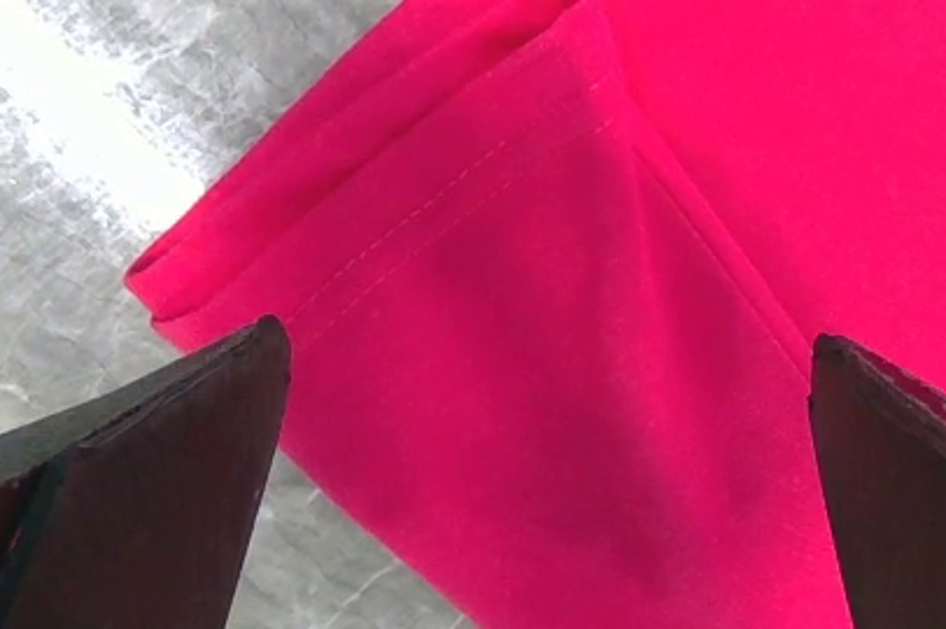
How far would my fingertips travel in a straight line to get to the pink cloth at pixel (914, 45), in inches? Digits only.
4.2
